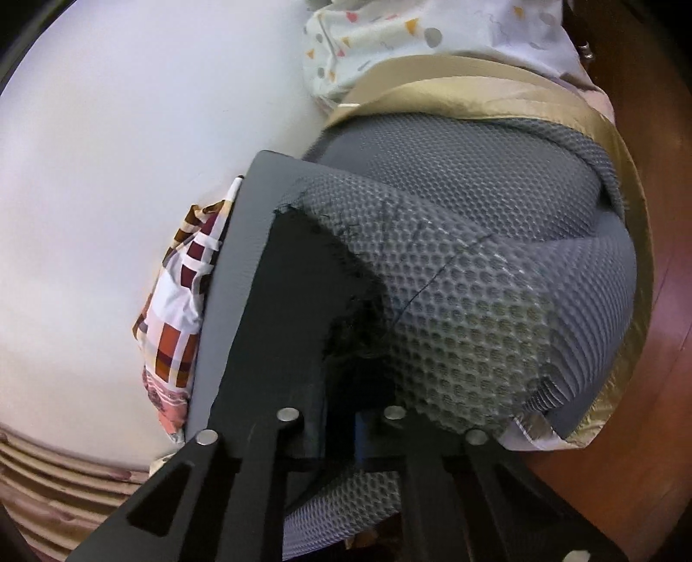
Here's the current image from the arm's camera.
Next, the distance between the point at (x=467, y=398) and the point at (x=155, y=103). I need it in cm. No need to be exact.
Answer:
Roughly 76 centimetres.
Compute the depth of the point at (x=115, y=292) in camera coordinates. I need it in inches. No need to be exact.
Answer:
Maybe 22 inches.
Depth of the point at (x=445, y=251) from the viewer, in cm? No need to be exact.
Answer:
About 10 centimetres from the camera.
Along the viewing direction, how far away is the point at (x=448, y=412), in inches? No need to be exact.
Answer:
I'd say 3 inches.
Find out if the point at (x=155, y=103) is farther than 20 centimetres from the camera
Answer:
yes
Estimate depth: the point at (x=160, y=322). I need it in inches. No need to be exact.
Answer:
Close to 21 inches.
